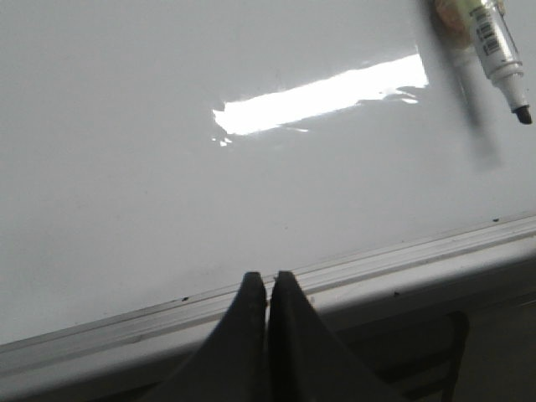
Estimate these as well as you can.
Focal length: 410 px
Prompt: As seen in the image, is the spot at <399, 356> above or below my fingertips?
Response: The spot at <399, 356> appears below the fingertips in the image.

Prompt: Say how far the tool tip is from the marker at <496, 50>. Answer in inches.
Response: About 6.0 in from the marker at <496, 50>.

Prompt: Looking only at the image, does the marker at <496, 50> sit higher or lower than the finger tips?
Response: In the image, the marker at <496, 50> appears higher than the finger tips.

